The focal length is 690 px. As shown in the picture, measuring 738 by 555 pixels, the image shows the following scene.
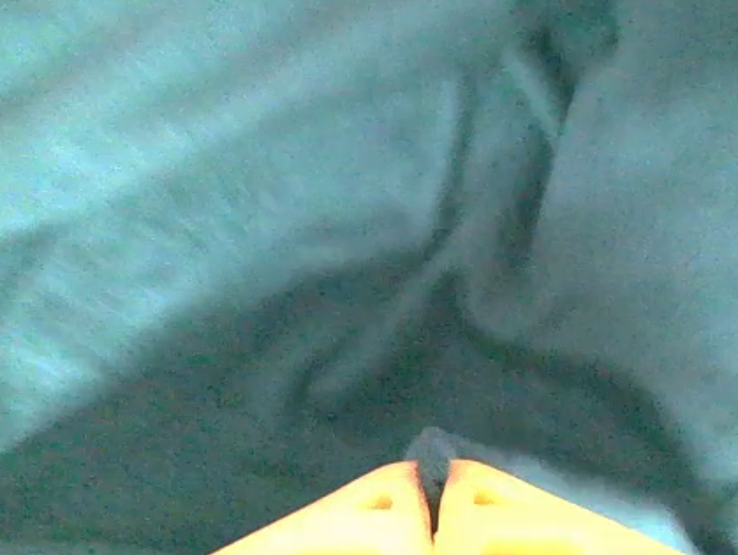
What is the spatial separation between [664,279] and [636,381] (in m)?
0.027

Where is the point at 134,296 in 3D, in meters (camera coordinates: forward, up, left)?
(0.216, -0.006, 0.071)

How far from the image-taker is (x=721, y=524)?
0.550ft

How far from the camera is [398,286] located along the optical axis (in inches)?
7.82

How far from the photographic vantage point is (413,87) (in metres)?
0.189

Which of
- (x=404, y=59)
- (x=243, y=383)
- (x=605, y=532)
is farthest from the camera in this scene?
(x=243, y=383)

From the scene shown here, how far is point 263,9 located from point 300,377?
4.10 inches

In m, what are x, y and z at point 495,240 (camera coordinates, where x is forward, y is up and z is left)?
(0.188, 0.010, -0.035)

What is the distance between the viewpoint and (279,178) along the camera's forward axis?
7.90 inches

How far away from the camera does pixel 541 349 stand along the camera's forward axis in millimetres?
180

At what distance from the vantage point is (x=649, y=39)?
0.550 feet

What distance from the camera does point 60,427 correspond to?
0.222 metres

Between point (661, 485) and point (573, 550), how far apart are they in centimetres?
11.4

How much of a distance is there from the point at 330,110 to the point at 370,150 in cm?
1.6

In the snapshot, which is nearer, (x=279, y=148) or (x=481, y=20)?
(x=481, y=20)

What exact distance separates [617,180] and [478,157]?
0.039 metres

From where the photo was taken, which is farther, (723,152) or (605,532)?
(723,152)

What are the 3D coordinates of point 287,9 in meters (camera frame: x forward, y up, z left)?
(0.185, 0.073, 0.022)

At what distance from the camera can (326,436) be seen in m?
0.198

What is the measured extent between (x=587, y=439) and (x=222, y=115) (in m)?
0.131

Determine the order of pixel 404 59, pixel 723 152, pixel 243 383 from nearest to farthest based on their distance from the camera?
pixel 723 152, pixel 404 59, pixel 243 383

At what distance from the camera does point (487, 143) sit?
0.624 feet
